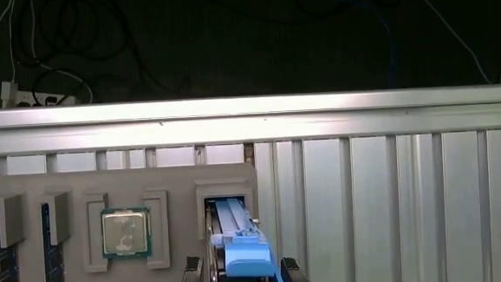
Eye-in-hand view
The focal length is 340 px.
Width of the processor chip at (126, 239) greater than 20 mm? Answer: Yes.
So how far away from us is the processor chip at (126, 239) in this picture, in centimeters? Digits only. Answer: 25.6
